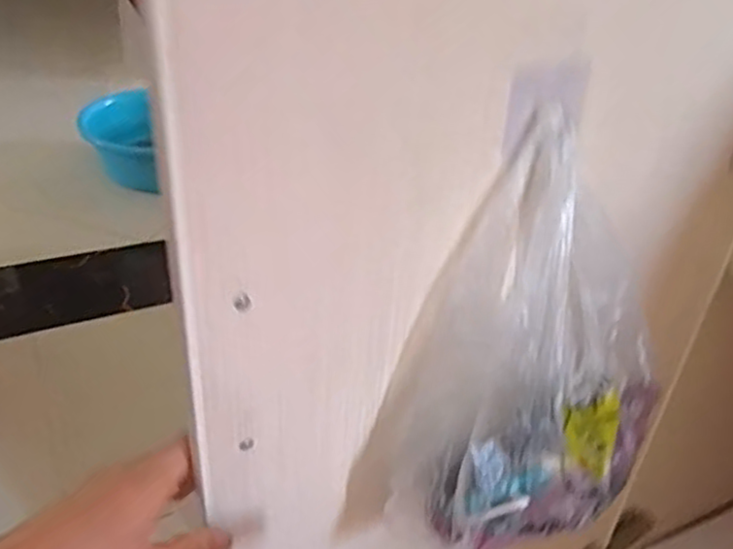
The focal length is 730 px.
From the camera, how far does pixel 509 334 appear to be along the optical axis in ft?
1.25

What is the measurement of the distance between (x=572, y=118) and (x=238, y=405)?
22.3cm

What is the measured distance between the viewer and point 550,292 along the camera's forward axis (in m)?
0.38

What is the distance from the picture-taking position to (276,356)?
373mm

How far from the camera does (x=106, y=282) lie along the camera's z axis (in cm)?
157.5

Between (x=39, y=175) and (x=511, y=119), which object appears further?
(x=39, y=175)

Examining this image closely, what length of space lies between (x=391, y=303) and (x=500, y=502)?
12.2 centimetres

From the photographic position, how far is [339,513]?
0.47m

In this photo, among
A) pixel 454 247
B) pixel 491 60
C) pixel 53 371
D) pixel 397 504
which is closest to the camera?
pixel 491 60

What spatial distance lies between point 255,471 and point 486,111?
0.764 ft

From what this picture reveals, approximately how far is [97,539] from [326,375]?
5.60 inches

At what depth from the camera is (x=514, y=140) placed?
0.36 m

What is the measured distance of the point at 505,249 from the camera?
0.38m

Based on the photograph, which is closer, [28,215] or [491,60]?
[491,60]

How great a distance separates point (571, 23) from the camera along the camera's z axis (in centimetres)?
34.3

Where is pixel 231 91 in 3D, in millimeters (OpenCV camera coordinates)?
(-54, -74, 294)

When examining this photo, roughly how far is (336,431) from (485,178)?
0.552ft

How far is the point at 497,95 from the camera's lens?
34.6 cm

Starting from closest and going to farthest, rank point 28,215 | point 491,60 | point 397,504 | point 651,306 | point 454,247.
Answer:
point 491,60 → point 454,247 → point 397,504 → point 651,306 → point 28,215

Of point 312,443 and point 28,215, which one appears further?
point 28,215

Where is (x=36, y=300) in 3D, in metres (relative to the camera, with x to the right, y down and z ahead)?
(-0.694, 0.054, 1.528)

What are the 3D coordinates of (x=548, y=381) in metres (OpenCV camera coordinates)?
(0.096, 0.057, 0.383)

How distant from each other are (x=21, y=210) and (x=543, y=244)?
209.9cm
